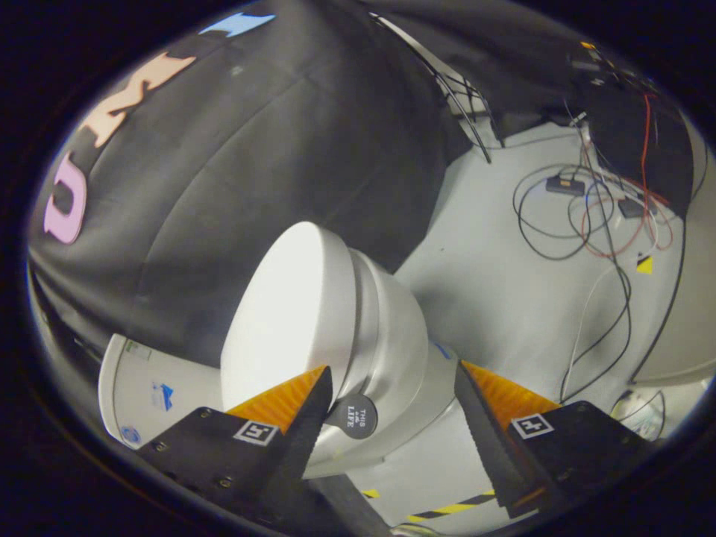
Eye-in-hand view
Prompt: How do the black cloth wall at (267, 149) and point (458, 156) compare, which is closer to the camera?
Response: Looks like the black cloth wall at (267, 149).

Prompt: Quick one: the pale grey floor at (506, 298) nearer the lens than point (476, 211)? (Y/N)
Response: Y

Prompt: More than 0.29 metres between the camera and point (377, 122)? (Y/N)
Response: Y

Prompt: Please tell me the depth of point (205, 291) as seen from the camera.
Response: I'd estimate 0.652 metres.

